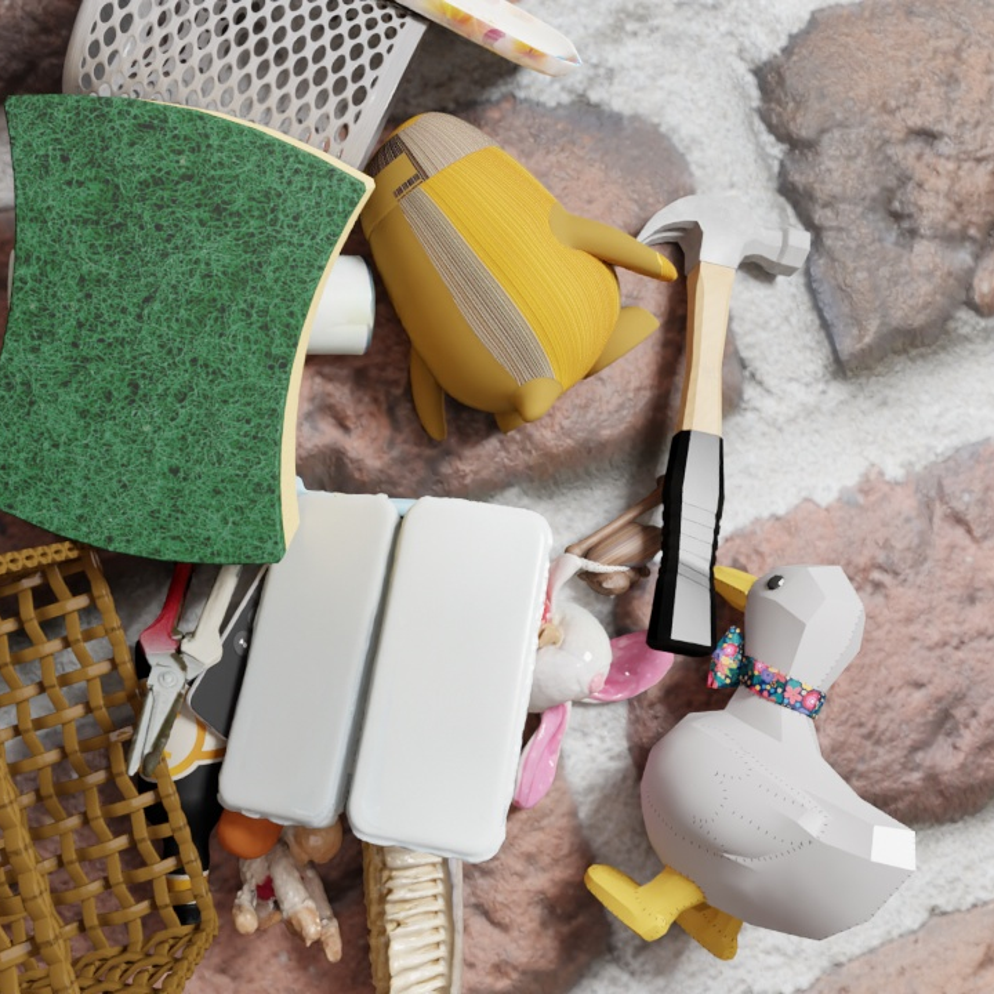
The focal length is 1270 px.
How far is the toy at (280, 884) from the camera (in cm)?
81.9
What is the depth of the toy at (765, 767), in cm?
82.4
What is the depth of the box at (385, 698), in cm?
75.2
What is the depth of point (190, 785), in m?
0.776
